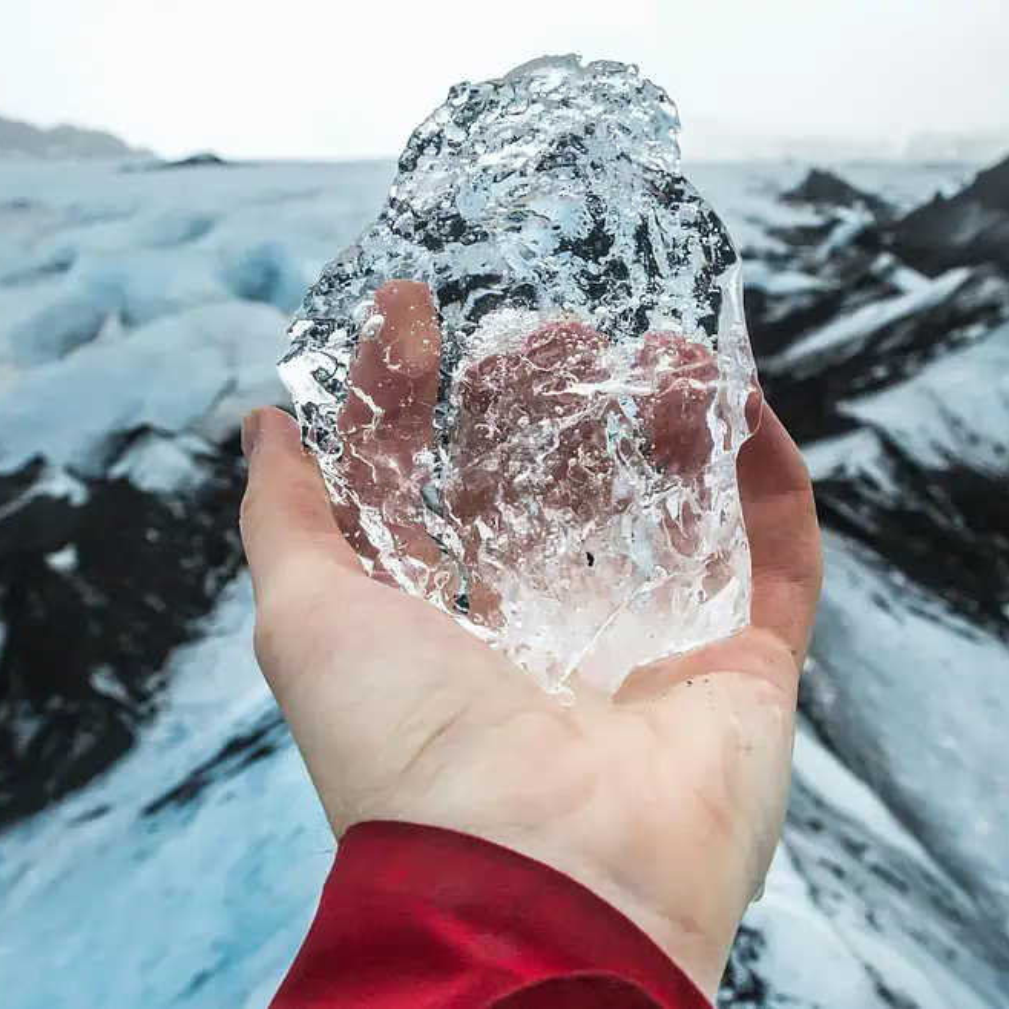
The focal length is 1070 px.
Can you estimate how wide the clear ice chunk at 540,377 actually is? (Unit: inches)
3.9

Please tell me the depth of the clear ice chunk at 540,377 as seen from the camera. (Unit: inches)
9.1

